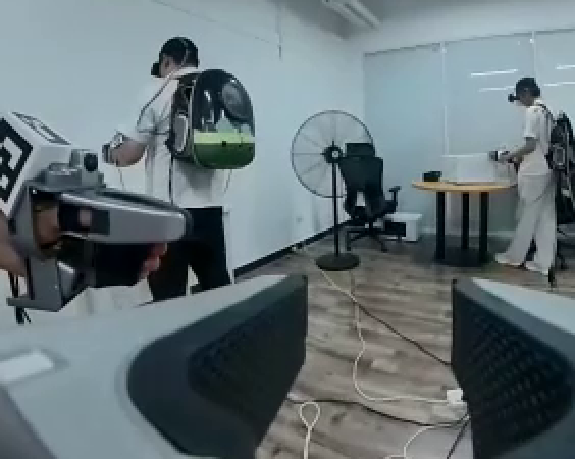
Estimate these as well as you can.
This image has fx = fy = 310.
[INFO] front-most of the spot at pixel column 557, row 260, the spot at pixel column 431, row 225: spot at pixel column 557, row 260
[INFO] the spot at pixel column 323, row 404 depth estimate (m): 1.38
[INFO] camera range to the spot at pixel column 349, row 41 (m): 3.61
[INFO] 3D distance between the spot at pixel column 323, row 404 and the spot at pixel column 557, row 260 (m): 2.22
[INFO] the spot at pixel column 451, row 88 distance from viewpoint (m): 2.95
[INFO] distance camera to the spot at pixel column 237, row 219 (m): 2.81
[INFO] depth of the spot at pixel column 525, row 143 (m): 1.82
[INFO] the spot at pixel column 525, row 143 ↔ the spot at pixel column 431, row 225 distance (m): 1.71
